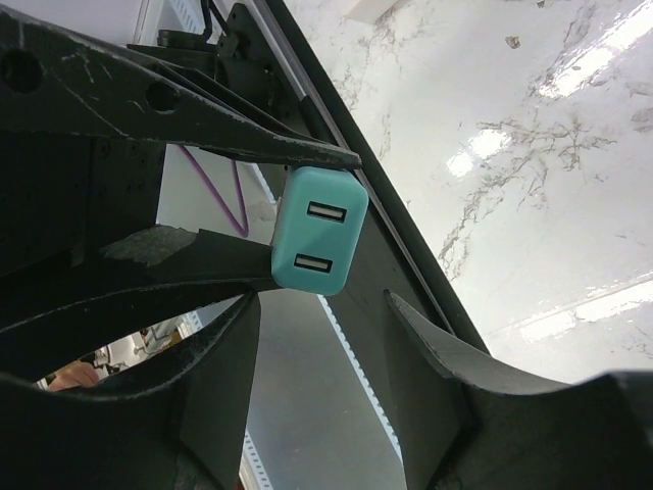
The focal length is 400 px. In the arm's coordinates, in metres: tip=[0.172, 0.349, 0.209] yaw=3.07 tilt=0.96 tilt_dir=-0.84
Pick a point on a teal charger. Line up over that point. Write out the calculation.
Teal charger: pixel (322, 209)
Where the gripper would land: (519, 224)
Offset right in the picture ≈ 0.008 m, after correcting for the viewing angle (in raw pixels, the point is left of the landing spot)
Offset up in the picture ≈ 0.037 m
Picture right, in the arm's axes = (cos(yaw), sin(yaw)) = (cos(3.07), sin(3.07)) = (-0.997, 0.072)
Picture up, in the arm's axes = (-sin(yaw), cos(yaw)) = (-0.072, -0.997)
Move = offset right · picture right + offset up · picture up = 0.008 · (-0.997, 0.072) + 0.037 · (-0.072, -0.997) = (-0.011, -0.036) m
Target = tip + move = (0.172, 0.349) + (-0.011, -0.036) = (0.161, 0.313) m
Length of the move = √((-0.011)² + (-0.036)²) = 0.038 m
Lined up already (within 0.02 m)? 0.038 ≥ 0.02, so no
